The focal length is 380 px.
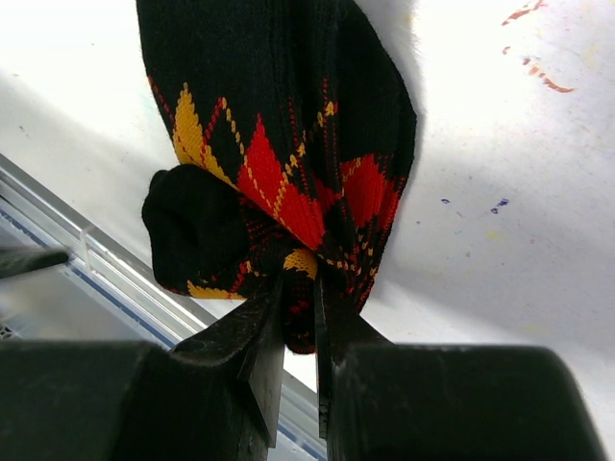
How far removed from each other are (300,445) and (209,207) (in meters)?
0.248

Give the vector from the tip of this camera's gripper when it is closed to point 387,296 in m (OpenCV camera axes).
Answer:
(0.036, 0.010, 0.010)

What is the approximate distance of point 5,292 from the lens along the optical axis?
1.656 ft

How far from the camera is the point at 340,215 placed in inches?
4.14

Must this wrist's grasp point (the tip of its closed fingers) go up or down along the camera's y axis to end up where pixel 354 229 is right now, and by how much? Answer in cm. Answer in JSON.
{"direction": "up", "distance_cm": 1.8}

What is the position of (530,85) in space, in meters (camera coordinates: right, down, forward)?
(0.053, -0.035, 0.092)

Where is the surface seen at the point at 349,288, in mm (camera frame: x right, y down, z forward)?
(11, 19, 122)

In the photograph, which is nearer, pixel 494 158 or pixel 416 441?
pixel 416 441

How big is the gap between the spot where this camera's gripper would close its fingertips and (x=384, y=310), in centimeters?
4.3

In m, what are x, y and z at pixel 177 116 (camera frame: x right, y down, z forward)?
(-0.043, -0.035, 0.118)

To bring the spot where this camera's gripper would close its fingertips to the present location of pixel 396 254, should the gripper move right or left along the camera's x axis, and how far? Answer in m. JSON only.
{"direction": "right", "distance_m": 0.036}

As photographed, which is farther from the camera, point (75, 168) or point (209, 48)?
point (75, 168)

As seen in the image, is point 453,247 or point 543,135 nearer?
point 543,135

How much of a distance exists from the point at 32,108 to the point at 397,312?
0.225 m

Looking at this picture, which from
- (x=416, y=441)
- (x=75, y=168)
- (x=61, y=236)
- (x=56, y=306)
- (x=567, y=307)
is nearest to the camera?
(x=416, y=441)

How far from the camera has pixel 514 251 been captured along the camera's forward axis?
0.392ft

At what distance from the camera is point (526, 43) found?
0.286ft

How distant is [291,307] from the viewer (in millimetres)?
119

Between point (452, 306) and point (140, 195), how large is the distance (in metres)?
0.168

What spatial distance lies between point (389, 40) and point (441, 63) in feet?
0.050

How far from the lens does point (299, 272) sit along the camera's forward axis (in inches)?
4.68

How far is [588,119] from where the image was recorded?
90 mm

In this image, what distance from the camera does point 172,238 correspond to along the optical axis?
0.451 feet

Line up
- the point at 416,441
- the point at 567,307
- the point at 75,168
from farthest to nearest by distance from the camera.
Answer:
1. the point at 75,168
2. the point at 567,307
3. the point at 416,441

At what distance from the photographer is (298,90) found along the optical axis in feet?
0.296

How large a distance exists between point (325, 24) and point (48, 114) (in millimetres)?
193
